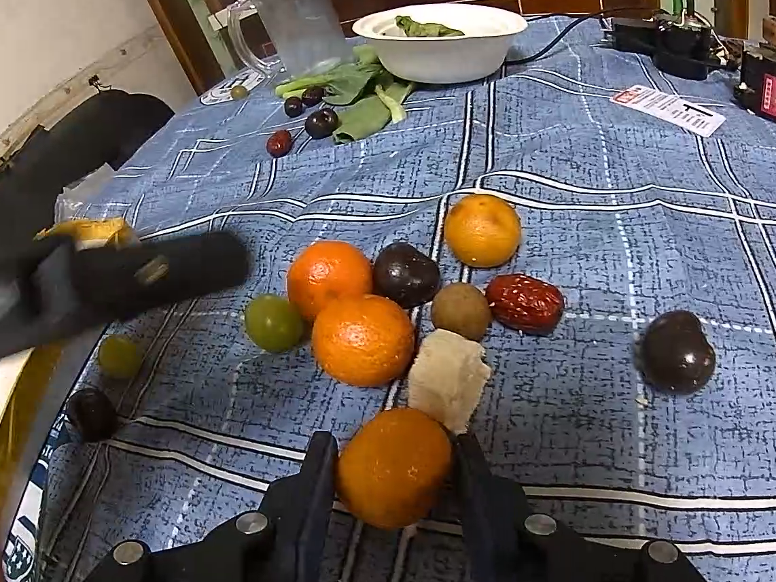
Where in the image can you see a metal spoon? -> No metal spoon visible.
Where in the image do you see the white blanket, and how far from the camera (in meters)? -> Not in frame.
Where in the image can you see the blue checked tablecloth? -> (737, 288)
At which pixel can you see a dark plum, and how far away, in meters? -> (676, 353), 0.110 metres
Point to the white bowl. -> (442, 47)
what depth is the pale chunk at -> 0.119 metres.
